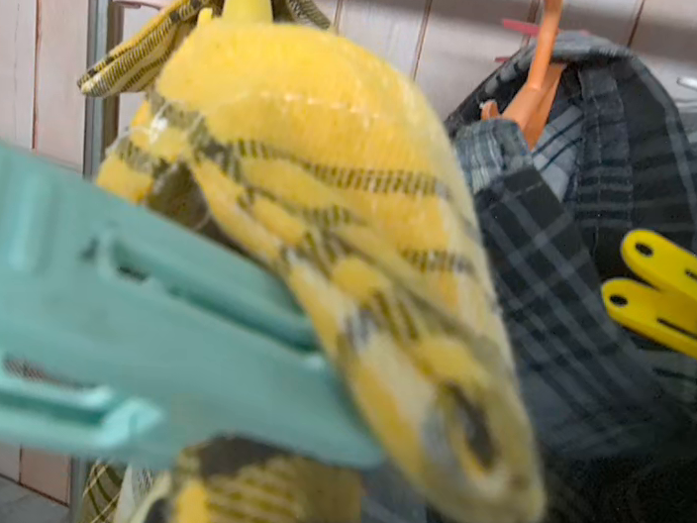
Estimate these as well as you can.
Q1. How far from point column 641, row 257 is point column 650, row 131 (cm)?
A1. Roughly 11.2 cm.

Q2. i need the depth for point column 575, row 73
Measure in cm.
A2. Somewhere near 32.0 cm.

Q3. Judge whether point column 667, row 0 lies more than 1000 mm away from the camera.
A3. nope

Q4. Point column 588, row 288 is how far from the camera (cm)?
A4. About 21.2 cm.

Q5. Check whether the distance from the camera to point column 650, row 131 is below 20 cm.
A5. nope

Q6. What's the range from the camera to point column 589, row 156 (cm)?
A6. It's roughly 31.6 cm from the lens.

